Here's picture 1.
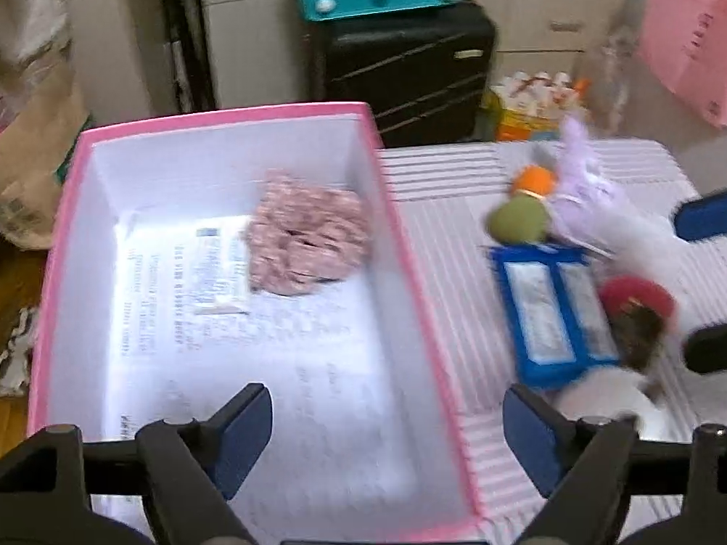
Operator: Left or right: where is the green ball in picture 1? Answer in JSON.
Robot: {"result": "right"}
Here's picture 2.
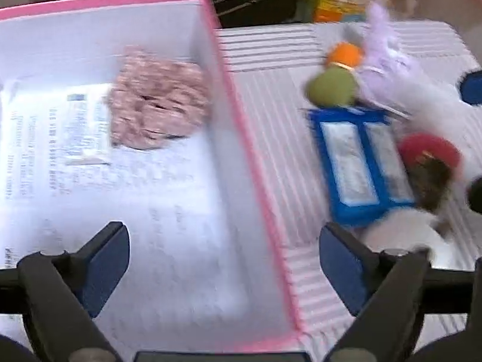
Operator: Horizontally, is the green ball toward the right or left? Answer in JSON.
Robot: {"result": "right"}
